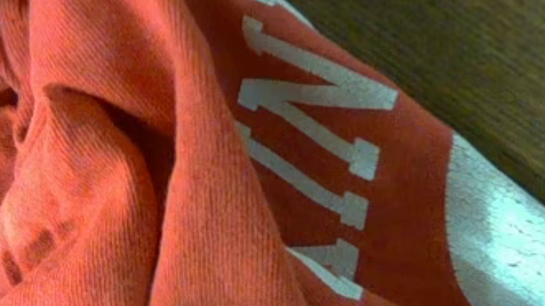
Which of these two is further from the camera: the spot at pixel (479, 170), the spot at pixel (130, 153)? the spot at pixel (479, 170)
How far would I have to move to get from the spot at pixel (535, 214) to the spot at pixel (325, 43) in a straight line? Round it. 2 inches
In this picture, how far from the camera is the spot at pixel (232, 301)? Round it. 4 inches
From where the camera sits, does the spot at pixel (325, 43) lie nearer than the spot at pixel (149, 232)? Return a boolean. false
Can you tell how far the spot at pixel (465, 163) is from the camera? Round it. 5 inches
